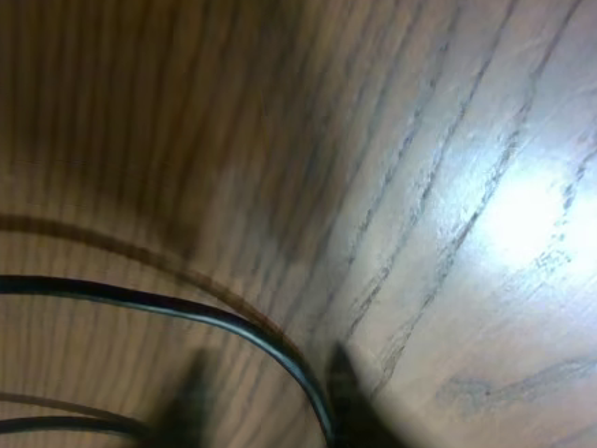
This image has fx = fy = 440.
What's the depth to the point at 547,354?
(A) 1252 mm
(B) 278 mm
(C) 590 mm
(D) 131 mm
(D) 131 mm
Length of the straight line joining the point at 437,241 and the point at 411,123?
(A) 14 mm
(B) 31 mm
(B) 31 mm
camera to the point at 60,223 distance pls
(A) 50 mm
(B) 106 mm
(B) 106 mm
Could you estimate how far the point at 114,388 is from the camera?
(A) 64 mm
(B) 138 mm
(B) 138 mm
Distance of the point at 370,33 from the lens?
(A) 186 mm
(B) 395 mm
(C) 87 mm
(C) 87 mm
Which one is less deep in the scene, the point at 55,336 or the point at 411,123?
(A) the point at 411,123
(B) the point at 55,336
(A) the point at 411,123
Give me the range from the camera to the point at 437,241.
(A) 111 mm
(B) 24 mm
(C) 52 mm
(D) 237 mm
(A) 111 mm
